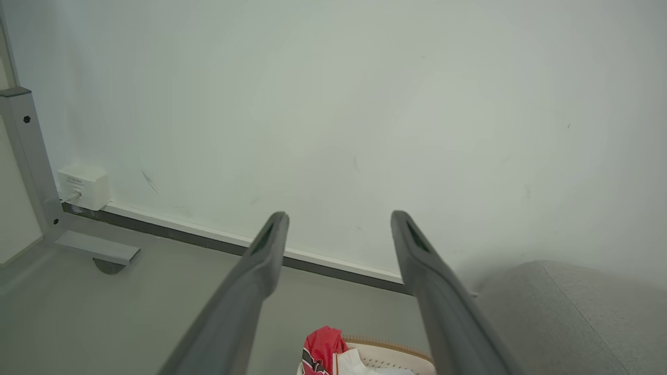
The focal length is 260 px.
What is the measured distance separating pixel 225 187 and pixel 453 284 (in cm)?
63.2

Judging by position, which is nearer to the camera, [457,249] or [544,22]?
[544,22]

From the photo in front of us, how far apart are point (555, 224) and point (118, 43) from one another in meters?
1.097

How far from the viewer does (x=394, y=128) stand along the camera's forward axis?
0.542 m

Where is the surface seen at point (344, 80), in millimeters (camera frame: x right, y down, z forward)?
(19, -232, 496)

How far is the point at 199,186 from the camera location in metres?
0.624

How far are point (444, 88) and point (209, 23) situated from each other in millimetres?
461

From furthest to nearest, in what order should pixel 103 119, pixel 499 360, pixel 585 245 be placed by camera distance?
pixel 585 245, pixel 103 119, pixel 499 360

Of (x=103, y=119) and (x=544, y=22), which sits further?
(x=103, y=119)

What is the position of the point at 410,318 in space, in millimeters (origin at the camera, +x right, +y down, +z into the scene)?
(222, 351, 735)

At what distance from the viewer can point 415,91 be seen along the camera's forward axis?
0.504m

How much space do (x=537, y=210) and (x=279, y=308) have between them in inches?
27.97

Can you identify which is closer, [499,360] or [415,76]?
[499,360]

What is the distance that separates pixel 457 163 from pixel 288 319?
55.0 centimetres

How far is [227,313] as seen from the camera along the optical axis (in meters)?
0.065

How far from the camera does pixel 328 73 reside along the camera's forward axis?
1.609 feet

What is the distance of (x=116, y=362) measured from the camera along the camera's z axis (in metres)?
0.444

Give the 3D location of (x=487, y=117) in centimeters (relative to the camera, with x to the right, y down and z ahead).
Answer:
(32.2, -17.1, 52.6)

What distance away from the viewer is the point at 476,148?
1.843 ft

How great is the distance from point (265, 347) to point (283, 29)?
64.6 cm

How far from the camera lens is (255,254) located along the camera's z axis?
86 mm

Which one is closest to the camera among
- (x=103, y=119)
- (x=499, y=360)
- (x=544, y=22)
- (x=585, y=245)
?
(x=499, y=360)

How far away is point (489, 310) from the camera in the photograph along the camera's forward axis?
60.8cm
